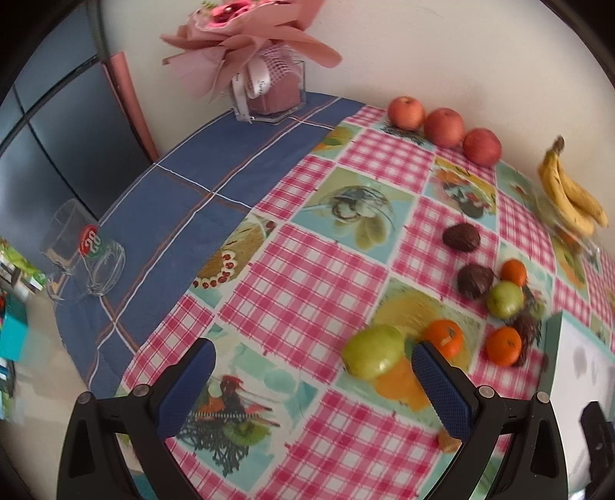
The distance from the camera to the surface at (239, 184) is 28.2 cm.
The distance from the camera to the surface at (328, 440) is 14.8 cm.
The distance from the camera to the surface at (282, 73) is 24.5 cm.
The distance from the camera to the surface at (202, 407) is 15.8 cm.
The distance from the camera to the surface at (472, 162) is 30.5 cm.
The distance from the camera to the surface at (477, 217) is 24.2 cm.
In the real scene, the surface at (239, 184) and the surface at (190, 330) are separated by 18.9 cm, point to point.
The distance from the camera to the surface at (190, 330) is 19.4 cm.
